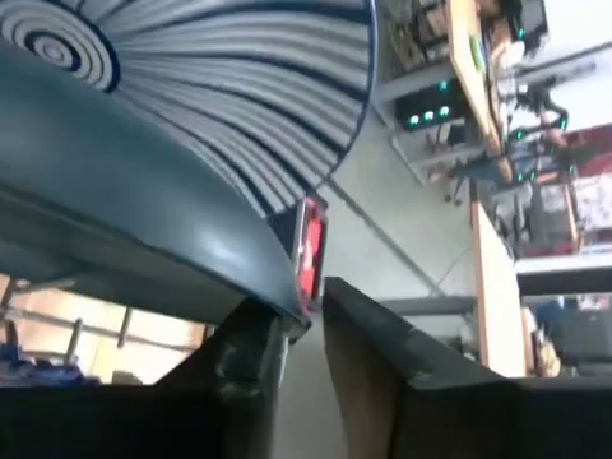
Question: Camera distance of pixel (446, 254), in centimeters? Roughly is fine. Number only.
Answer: 406

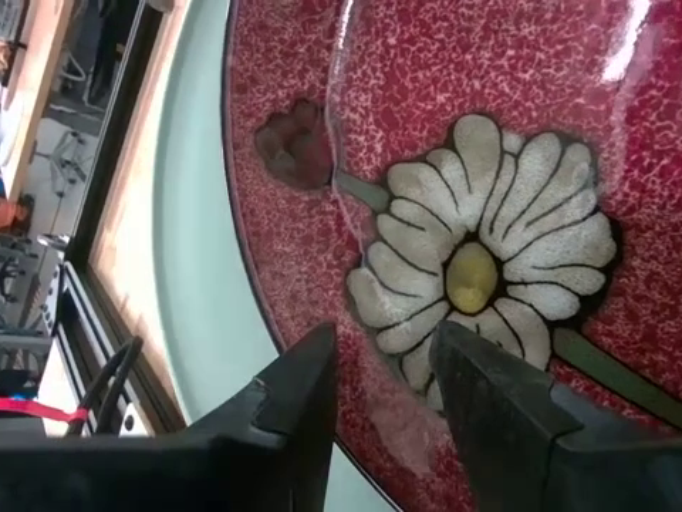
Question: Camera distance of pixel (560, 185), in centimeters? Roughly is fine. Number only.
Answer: 10

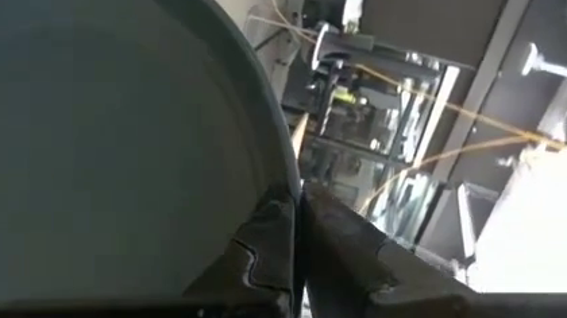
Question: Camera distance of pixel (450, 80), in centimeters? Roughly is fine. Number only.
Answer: 391

